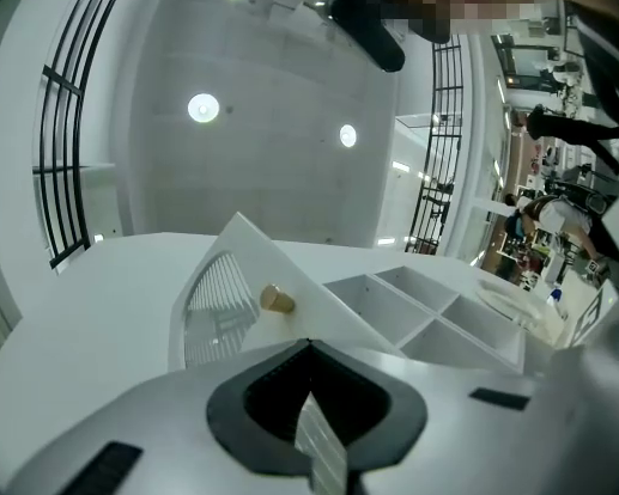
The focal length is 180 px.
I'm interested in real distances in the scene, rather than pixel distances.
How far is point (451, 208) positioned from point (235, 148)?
491.1cm

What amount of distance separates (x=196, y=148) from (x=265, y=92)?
1867 mm

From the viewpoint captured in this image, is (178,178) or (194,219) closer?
(178,178)

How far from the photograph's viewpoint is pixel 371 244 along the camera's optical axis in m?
5.90

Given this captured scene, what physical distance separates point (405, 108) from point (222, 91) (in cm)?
488.0

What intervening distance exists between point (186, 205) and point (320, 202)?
3262 mm

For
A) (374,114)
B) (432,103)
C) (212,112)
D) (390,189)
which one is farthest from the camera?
(390,189)

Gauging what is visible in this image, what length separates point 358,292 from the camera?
0.70 meters

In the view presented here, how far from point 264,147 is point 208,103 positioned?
1.47 meters

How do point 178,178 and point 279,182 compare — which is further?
point 279,182

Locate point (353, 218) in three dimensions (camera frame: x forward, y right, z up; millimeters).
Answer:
(5410, 1360, 904)

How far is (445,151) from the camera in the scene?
12.570 feet

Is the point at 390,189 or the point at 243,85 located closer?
the point at 243,85

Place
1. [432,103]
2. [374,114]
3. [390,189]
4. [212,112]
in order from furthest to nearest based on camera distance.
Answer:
[390,189] → [374,114] → [432,103] → [212,112]

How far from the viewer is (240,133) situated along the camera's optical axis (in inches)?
128.66

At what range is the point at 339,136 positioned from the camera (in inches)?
165.97

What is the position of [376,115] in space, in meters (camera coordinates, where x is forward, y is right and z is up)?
(4.337, 1.927, 3.819)

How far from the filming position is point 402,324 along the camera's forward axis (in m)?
0.55

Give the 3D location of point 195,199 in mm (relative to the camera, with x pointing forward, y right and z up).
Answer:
(3383, -2404, 1030)

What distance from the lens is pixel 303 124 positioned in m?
3.74

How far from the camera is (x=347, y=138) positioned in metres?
4.27

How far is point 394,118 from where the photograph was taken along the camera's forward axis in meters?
4.64

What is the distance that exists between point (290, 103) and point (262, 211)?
2.59 meters
